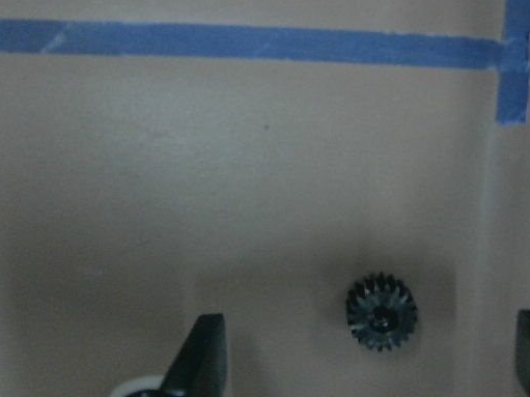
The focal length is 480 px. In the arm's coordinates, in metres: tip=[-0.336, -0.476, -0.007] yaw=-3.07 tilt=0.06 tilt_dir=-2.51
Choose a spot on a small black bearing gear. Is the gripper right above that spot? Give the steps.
Small black bearing gear: pixel (382, 311)
Spot straight below the gripper: (367, 322)
Error right in the image ≈ 0.004 m
Error up in the image ≈ 0.006 m
Image right, in the arm's axes = (cos(yaw), sin(yaw)) = (cos(-3.07), sin(-3.07)) = (-0.997, -0.072)
Image up, in the arm's axes = (-sin(yaw), cos(yaw)) = (0.072, -0.997)
Move = error right × image right + error up × image up = 0.004 × (-0.997, -0.072) + 0.006 × (0.072, -0.997) = (-0.004, -0.006) m
Target = tip + move = (-0.336, -0.476) + (-0.004, -0.006) = (-0.340, -0.482) m
Length of the move = √((-0.004)² + (-0.006)²) = 0.007 m
Lined up (within 0.02 m)? 0.007 < 0.02, so yes
